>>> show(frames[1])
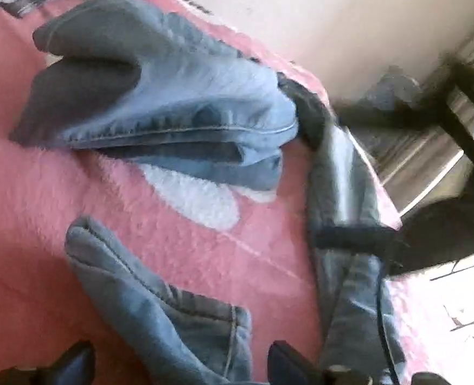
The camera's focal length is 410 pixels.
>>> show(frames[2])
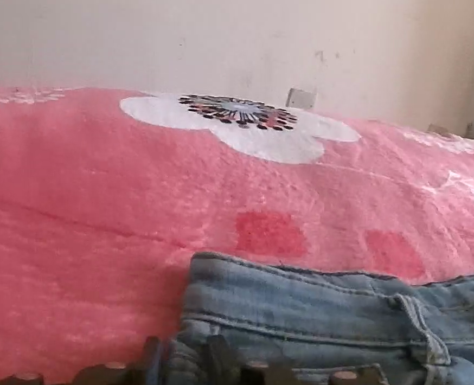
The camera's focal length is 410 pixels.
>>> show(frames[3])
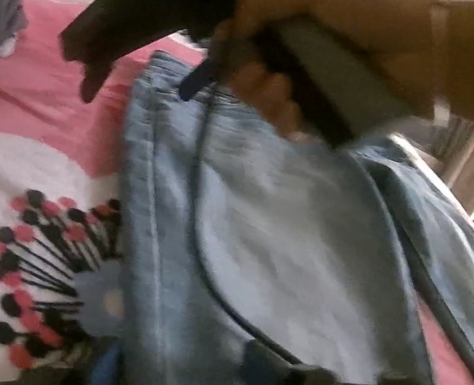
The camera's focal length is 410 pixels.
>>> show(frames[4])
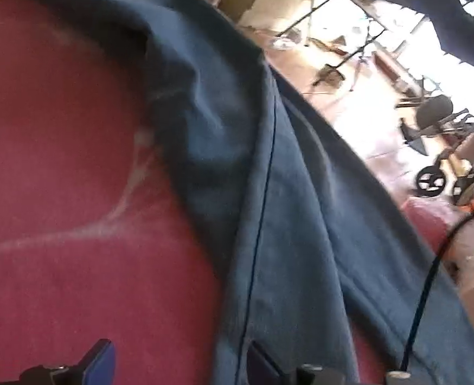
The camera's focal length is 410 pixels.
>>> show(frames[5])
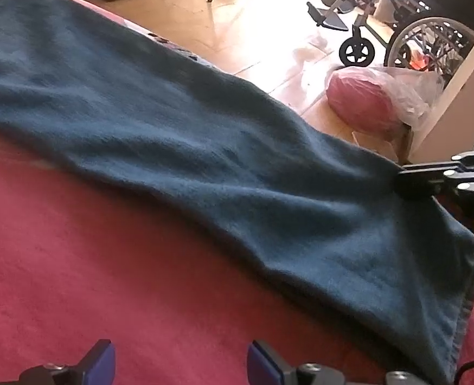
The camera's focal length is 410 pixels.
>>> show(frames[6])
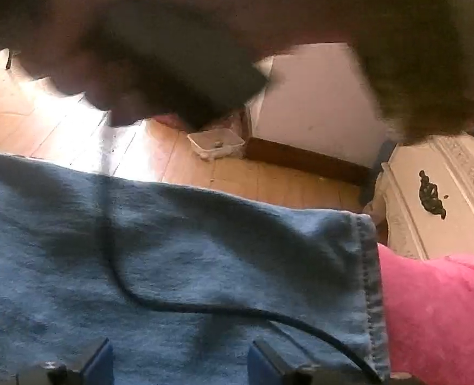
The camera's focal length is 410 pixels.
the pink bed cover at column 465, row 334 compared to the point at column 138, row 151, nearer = The pink bed cover at column 465, row 334.
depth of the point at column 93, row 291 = 6.9 inches.
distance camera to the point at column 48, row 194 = 8.3 inches.
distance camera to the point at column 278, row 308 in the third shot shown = 8.0 inches.
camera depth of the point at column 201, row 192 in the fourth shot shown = 9.8 inches.
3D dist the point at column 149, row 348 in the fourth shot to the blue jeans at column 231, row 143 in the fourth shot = 5.9 inches.
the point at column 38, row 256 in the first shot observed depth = 6.8 inches.
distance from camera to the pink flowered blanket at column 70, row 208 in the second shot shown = 8.5 inches.
